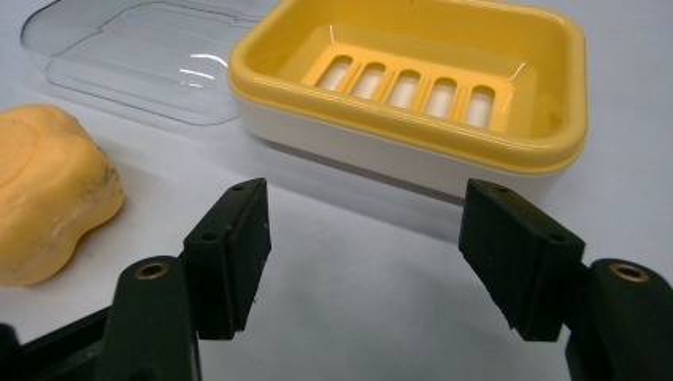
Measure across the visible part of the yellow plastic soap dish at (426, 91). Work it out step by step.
Real size: about 12.3 cm
Edge pixels: (233, 92), (584, 100)
Size in pixels = sqrt((584 - 233)^2 + (100 - 92)^2) = 351 px
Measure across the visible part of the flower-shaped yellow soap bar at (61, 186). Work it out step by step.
Real size: about 5.8 cm
Edge pixels: (61, 110), (61, 267)
Size in pixels = 267 - 110 = 157 px
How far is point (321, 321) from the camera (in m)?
0.11
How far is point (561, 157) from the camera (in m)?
0.10
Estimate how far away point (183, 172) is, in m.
0.15
